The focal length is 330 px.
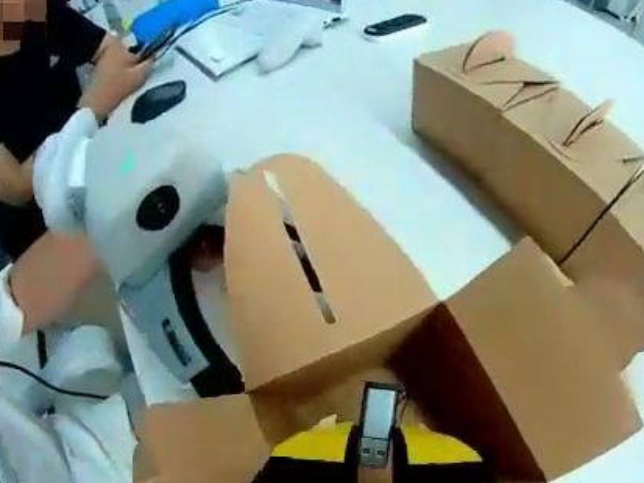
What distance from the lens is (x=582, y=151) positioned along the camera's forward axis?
0.16 metres

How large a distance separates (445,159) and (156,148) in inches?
9.60

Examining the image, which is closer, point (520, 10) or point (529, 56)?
point (529, 56)

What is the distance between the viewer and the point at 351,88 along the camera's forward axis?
0.36m

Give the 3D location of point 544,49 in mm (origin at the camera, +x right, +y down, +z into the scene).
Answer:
(349, -338, 385)

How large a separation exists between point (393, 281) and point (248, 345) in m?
0.07

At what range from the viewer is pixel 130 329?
25.4 cm

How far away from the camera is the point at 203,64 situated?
475mm

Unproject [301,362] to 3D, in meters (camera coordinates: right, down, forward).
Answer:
(-0.009, 0.049, 0.129)

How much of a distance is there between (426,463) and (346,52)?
48.3cm

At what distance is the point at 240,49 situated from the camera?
47.2cm

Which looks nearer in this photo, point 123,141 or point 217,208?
point 123,141

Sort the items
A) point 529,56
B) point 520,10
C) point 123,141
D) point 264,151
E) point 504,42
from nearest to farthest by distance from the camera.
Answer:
point 123,141 → point 504,42 → point 264,151 → point 529,56 → point 520,10

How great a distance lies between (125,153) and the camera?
113 millimetres

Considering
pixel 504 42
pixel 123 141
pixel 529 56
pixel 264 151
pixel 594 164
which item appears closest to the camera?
pixel 123 141

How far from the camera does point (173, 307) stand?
0.524 feet

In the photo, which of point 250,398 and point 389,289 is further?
point 389,289

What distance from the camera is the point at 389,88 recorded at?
35.2 centimetres

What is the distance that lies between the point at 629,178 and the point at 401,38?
0.40m

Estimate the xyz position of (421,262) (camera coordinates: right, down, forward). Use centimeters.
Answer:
(7.3, 1.5, 23.2)

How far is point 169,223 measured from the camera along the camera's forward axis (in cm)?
13.8

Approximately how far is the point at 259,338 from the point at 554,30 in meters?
0.73

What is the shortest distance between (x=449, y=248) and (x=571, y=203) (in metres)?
0.10
